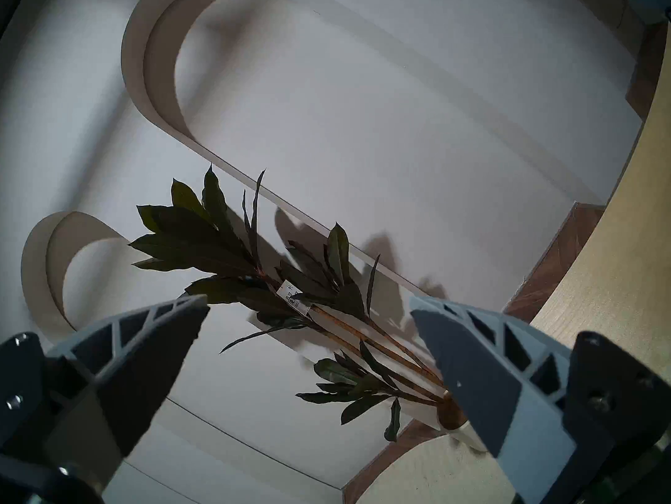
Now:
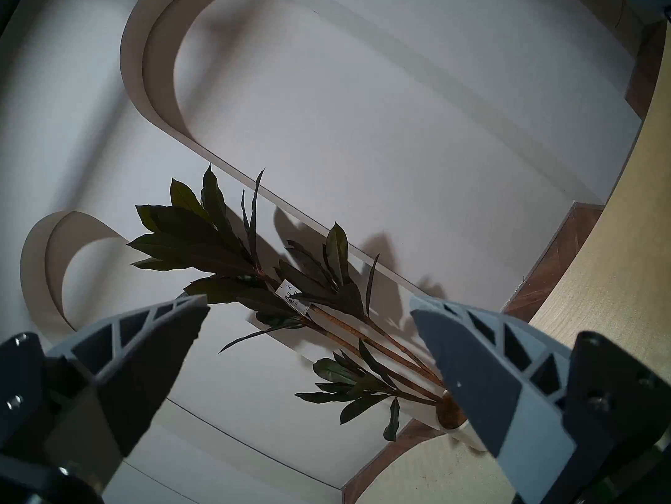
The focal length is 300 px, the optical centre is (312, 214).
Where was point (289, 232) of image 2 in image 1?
[290, 232]
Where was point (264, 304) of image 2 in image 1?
[265, 304]
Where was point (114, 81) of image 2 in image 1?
[116, 81]
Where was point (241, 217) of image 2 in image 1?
[242, 218]
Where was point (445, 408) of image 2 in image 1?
[445, 408]
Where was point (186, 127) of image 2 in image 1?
[187, 127]
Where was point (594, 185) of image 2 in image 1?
[595, 186]
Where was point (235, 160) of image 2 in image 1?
[236, 161]
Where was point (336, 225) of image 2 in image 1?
[337, 225]
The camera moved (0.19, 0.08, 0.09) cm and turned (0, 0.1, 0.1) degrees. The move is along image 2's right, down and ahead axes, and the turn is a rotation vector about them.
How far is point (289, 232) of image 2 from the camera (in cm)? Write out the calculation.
Match in image 1: (290, 232)
Lens distortion: small
Without the rotation = (290, 232) rotated by (0, -0.1, -0.1) degrees = (290, 232)
Parallax in x = 290 - 289 = 1 px, too small to triangulate
Depth: about 120.3 cm
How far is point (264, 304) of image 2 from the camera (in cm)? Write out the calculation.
Match in image 1: (265, 304)
Lens distortion: small
Without the rotation = (265, 304) rotated by (0, -0.1, -0.1) degrees = (265, 304)
Parallax in x = 265 - 264 = 1 px, too small to triangulate
Depth: about 95.3 cm
